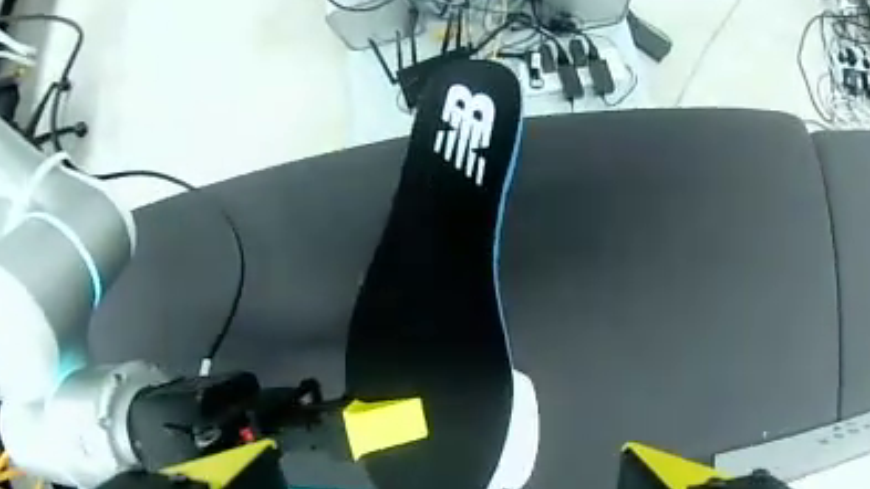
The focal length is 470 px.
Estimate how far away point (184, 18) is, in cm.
146.7
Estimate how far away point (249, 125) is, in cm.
137.8
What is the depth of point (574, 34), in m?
1.042
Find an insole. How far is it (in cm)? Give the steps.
Pixel: (426, 321)
Endpoints: (362, 288), (497, 293)
Apparent size = √((497 - 362)² + (293 - 288)²) = 135 px
True size ≈ 6.9 cm
Depth = focal length × true size / apparent size = 470 × 6.9 / 135 = 24.0 cm
